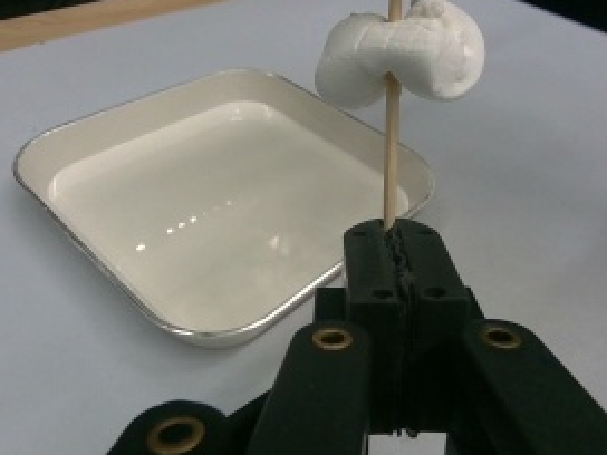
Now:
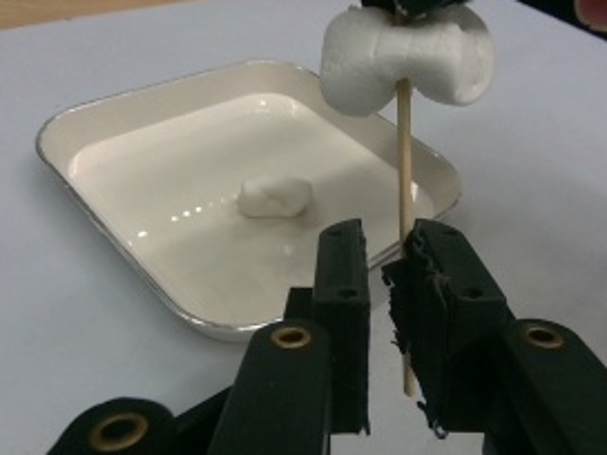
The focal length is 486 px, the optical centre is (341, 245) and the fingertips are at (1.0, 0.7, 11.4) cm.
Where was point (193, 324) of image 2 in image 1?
[175, 335]
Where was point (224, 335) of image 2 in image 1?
[207, 342]
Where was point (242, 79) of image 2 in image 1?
[215, 89]
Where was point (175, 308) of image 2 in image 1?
[156, 321]
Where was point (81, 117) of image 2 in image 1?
[58, 138]
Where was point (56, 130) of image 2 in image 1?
[34, 153]
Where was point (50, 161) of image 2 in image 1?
[27, 185]
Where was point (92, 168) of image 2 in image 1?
[71, 188]
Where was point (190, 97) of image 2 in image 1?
[166, 111]
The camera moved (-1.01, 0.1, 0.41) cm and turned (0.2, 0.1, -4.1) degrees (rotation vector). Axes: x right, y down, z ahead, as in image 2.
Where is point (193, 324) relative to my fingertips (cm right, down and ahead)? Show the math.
In image 1: (175, 335)
Lens distortion: small
Corrected for the turn = (175, 335) rotated by (-0.2, -0.1, 4.1) degrees = (168, 325)
Shift in x = 168 - 193 = -25 px
Pixels from centre = 168 - 341 = -173 px
Depth = (focal length · move right - pixels from centre · move ahead) / shift = (486 · (-1.01) - (-173) · 0.41) / (-25) = (-490.86 - (-70.93)) / (-25) = -419.93 / (-25) = 16.8 cm
Right of the camera = (x - centre x) · depth / focal length = (193 - 341) · 16.8 / 486 = -5.1 cm
Down from the camera = (y - centre y) · depth / focal length = (324 - 245) · 16.8 / 486 = 2.7 cm
Offset = (right, down, depth) - fingertips = (-5.1, 2.7, 16.8) - (1.0, 0.7, 11.4) = (-6.1, 2.0, 5.4) cm
Is that point where the fingertips would close? no
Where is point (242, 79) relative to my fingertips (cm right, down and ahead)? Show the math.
In image 1: (215, 89)
Lens distortion: small
Corrected for the turn = (215, 89) rotated by (-0.2, -0.1, 4.1) degrees = (226, 82)
Shift in x = 226 - 242 = -16 px
Pixels from centre = 226 - 341 = -115 px
Depth = (focal length · move right - pixels from centre · move ahead) / shift = (486 · (-1.01) - (-115) · 0.41) / (-16) = (-490.86 - (-47.15)) / (-16) = -443.71 / (-16) = 27.7 cm
Right of the camera = (x - centre x) · depth / focal length = (242 - 341) · 27.7 / 486 = -5.6 cm
Down from the camera = (y - centre y) · depth / focal length = (79 - 245) · 27.7 / 486 = -9.5 cm
Offset = (right, down, depth) - fingertips = (-5.6, -9.5, 27.7) - (1.0, 0.7, 11.4) = (-6.6, -10.2, 16.3) cm
Is that point where the fingertips would close? no
